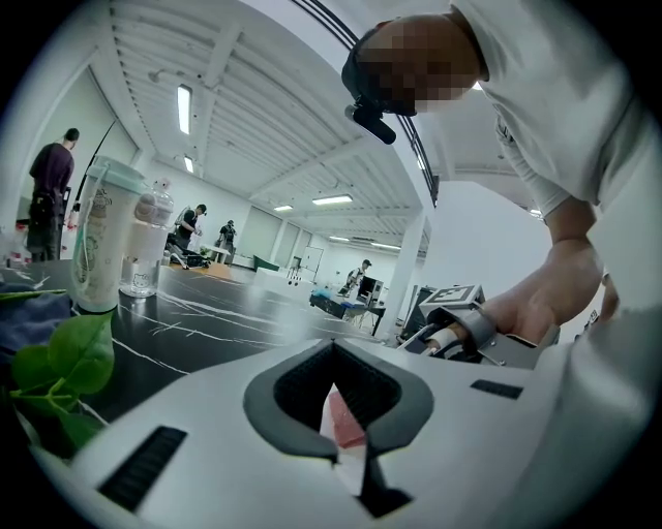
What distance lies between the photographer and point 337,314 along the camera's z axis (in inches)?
60.55

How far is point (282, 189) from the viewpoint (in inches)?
167.08

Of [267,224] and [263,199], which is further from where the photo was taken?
[267,224]

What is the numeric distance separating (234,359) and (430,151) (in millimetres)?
5797

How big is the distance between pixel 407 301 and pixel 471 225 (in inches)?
130.76

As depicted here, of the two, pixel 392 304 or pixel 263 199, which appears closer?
pixel 392 304

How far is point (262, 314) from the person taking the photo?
13.00 inches

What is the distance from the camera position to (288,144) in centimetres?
223.7

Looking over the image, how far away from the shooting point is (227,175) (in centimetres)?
390.3

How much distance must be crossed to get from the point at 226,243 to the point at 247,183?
86.90 inches

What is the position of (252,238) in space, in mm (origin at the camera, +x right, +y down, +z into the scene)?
(-3126, -1027, 5737)

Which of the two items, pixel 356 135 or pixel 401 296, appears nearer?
pixel 356 135

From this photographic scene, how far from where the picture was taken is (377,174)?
2.44m

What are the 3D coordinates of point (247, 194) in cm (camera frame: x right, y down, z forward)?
(-313.4, -258.4, 511.7)

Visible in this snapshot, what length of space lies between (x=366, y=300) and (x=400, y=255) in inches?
47.57

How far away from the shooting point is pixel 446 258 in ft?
9.50

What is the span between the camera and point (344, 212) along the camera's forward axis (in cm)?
448.3

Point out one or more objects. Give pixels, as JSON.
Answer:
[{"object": "tall cup", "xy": [102, 234]}, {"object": "meat", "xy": [341, 418]}]
